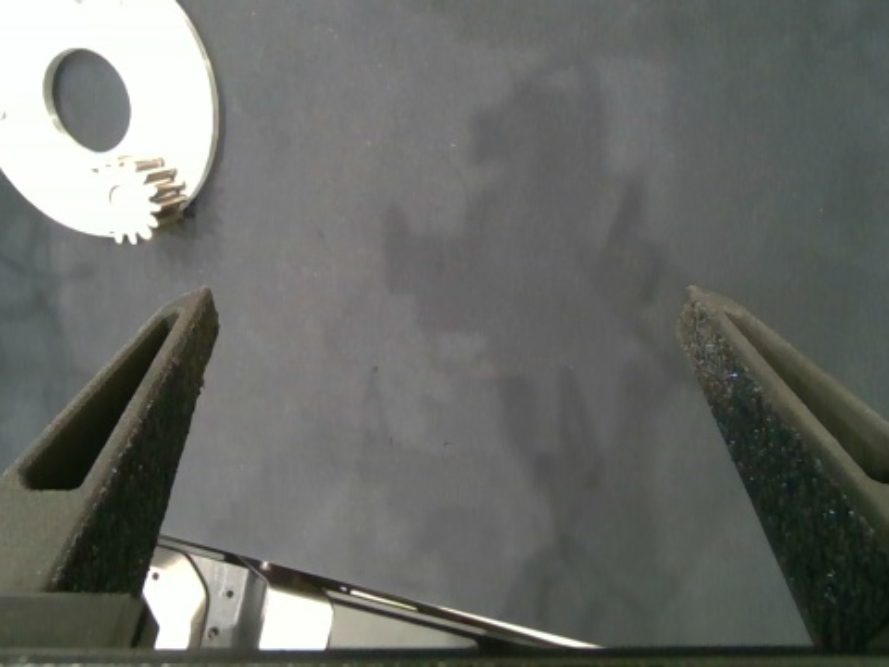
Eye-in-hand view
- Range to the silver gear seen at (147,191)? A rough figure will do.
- About 28cm.
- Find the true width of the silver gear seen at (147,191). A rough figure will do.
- About 4cm.
